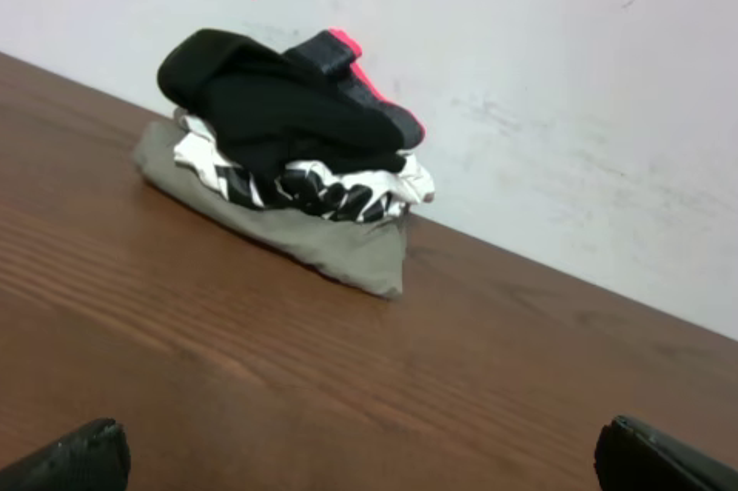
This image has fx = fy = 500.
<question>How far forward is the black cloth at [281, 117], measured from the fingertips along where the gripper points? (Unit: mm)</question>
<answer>361mm</answer>
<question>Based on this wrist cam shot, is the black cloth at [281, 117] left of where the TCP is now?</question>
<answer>yes</answer>
